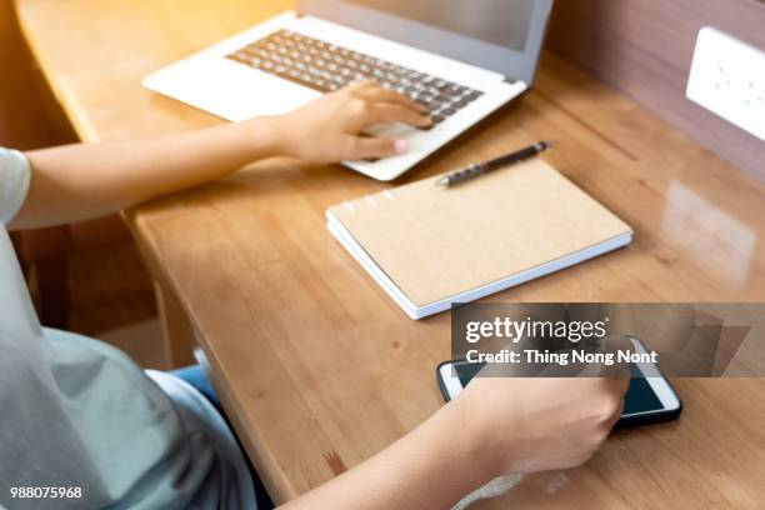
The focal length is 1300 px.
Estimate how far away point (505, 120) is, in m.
0.968
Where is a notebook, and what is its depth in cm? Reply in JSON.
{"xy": [474, 234], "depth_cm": 83.7}
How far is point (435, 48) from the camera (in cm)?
101.2
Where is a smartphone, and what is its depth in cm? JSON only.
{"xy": [636, 399], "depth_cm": 73.4}
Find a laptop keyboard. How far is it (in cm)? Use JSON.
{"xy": [349, 70], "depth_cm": 100.3}
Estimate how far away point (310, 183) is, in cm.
91.0
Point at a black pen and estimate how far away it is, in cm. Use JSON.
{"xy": [494, 164], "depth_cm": 89.3}
